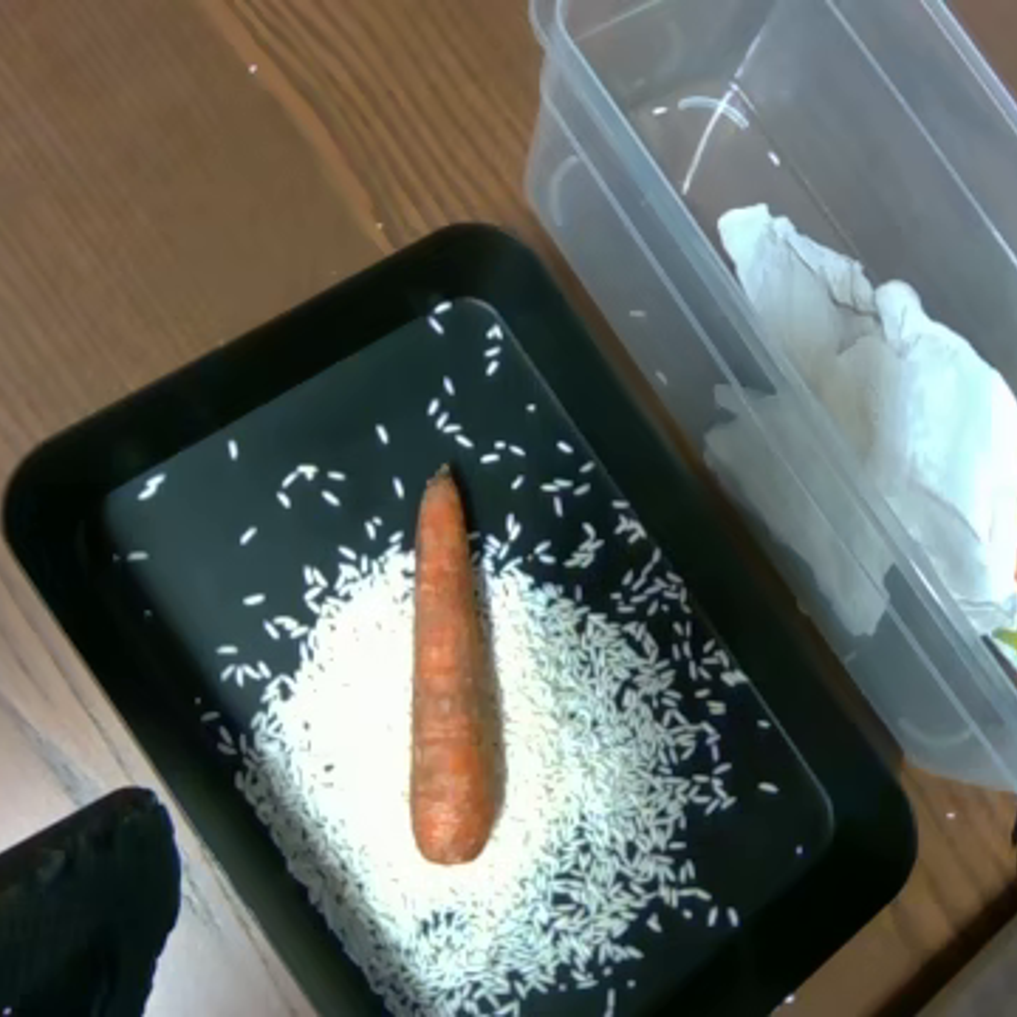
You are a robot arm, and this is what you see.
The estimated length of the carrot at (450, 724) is 12.6 centimeters.
